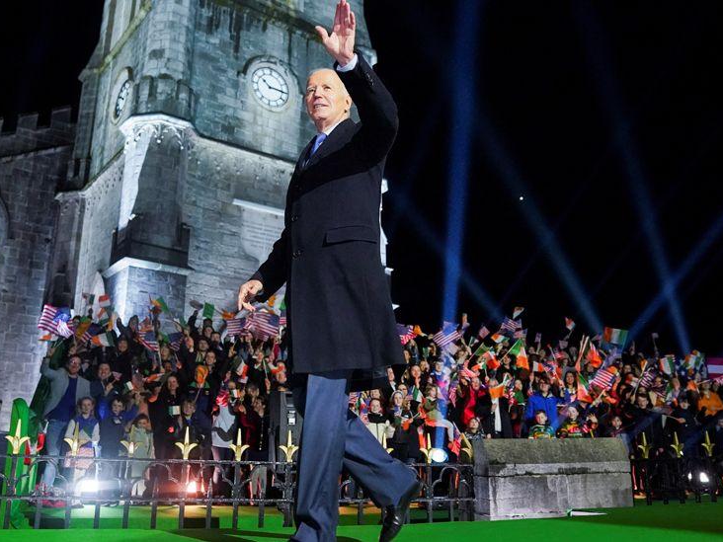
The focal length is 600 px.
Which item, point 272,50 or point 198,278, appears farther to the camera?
point 272,50

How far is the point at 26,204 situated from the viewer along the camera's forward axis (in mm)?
21105

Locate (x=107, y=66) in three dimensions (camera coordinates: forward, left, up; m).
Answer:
(24.14, 10.42, 8.37)

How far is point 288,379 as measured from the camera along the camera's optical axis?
2.82 meters

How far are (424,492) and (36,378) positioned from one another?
17.9 m

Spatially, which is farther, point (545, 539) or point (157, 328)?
point (157, 328)

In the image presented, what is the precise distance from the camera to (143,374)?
10.3 metres

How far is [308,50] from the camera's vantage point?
74.3 ft

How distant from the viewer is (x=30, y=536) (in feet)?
10.4

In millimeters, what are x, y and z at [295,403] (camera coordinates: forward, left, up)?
(2884, 318, -637)

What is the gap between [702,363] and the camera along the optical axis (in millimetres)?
16375

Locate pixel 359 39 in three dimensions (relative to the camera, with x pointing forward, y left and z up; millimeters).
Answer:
(23167, 112, 8884)

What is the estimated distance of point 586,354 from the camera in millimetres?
14768

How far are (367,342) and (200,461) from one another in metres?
2.91

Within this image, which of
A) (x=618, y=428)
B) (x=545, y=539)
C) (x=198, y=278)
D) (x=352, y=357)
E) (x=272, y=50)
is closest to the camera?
(x=352, y=357)

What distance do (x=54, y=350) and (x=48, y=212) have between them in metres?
14.8

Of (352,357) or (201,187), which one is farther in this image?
(201,187)

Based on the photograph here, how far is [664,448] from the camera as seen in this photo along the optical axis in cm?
1062

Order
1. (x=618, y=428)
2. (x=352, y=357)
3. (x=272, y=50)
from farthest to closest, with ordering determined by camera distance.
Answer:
(x=272, y=50), (x=618, y=428), (x=352, y=357)

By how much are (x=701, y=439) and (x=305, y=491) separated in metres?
11.6

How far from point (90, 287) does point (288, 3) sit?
12.8m

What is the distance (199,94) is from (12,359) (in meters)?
10.8

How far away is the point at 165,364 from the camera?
9.73m
